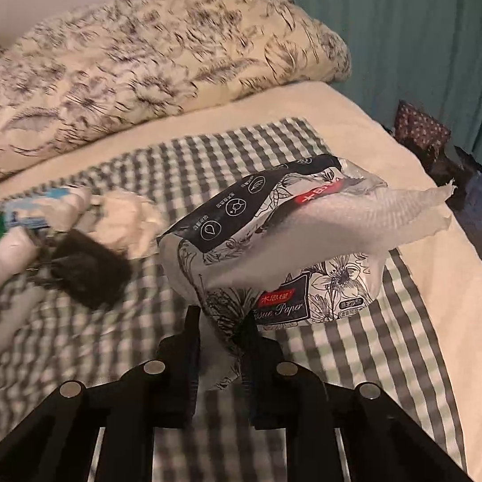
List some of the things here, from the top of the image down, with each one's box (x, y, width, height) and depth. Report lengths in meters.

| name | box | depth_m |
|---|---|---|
| dark red patterned bag | [394, 100, 57, 72] | 1.195 |
| crumpled white tissue | [87, 189, 80, 70] | 0.233 |

